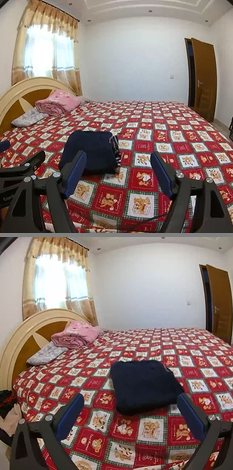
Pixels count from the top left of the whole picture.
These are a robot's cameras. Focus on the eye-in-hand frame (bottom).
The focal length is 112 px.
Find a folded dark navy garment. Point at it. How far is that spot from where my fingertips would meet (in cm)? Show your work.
Where the fingertips would meet: pixel (129, 391), depth ≈ 13.1 cm
Folded dark navy garment: pixel (143, 386), depth ≈ 36.6 cm
Forward = object depth − fingertip depth = 36.6 − 13.1 = 23.5 cm
Right of the fingertips ≈ 4.8 cm
Down from the fingertips ≈ 4.7 cm
Distance = √(forward² + right² + down²) = √(23.5² + 4.8² + 4.7²) = 24.4 cm
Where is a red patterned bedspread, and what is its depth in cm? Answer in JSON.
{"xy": [197, 354], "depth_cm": 64.4}
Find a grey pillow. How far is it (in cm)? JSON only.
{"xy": [45, 354], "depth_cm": 92.7}
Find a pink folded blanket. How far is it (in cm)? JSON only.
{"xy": [76, 336], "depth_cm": 111.5}
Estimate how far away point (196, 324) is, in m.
2.163
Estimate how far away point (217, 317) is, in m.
1.752
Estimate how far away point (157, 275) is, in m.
1.840
